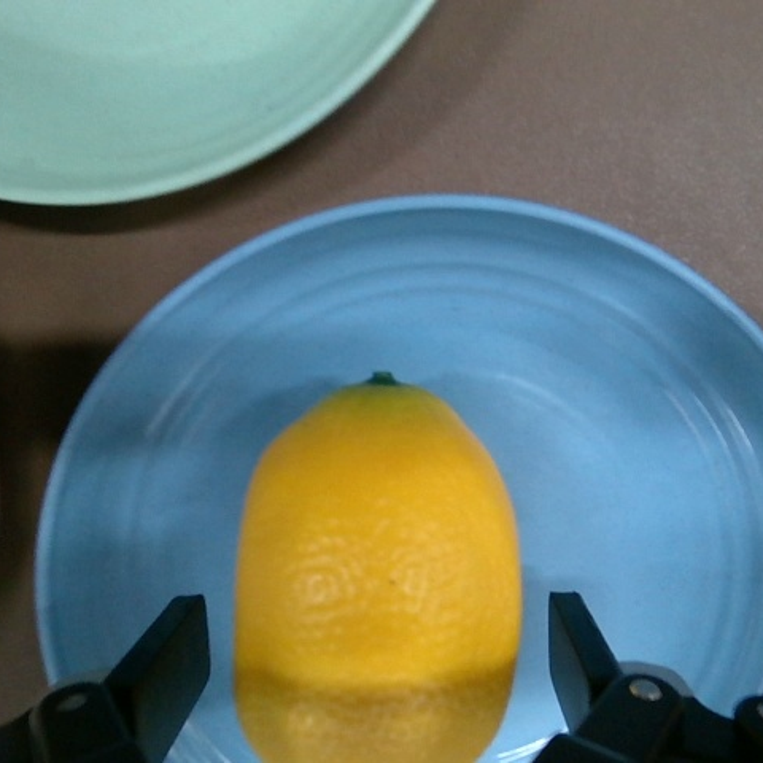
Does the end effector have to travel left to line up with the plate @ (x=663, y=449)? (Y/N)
N
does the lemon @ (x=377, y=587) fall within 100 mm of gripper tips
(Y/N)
Y
